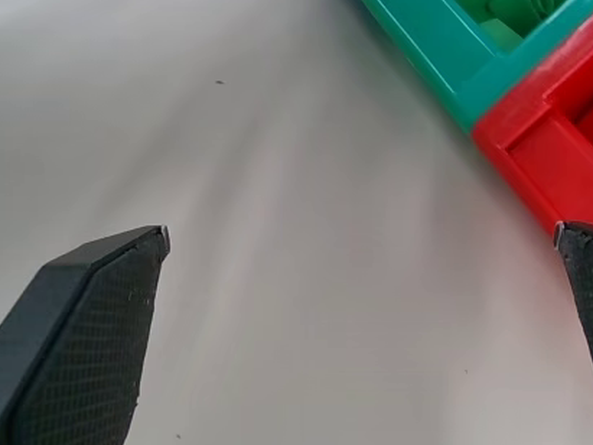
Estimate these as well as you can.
Operator: What is the depth separation between the surface at column 22, row 431 and the surface at column 270, row 81, the farther of the two (metres)? Number only.
Robot: 0.190
Operator: What's the camera's distance to the surface at column 445, row 328 (metres)? Number only.
Robot: 0.182
Operator: Give me the range from the camera to the surface at column 426, row 191. Give it in metres. Number only.
Robot: 0.216
Operator: What's the range from the camera to the surface at column 512, row 81 (metres)? Number only.
Robot: 0.196
